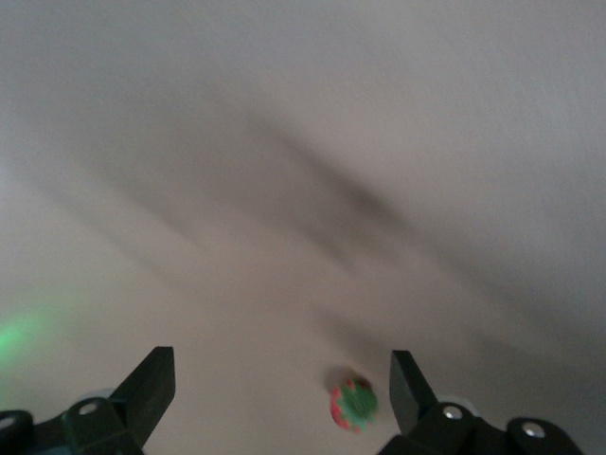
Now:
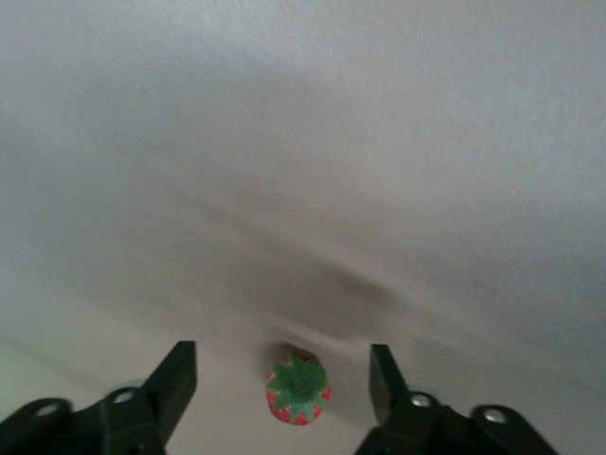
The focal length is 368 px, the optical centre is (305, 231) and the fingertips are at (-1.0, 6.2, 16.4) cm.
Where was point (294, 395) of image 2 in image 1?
[354, 413]
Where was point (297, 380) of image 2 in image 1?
[356, 401]
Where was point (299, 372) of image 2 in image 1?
[358, 395]
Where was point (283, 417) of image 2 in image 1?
[343, 425]
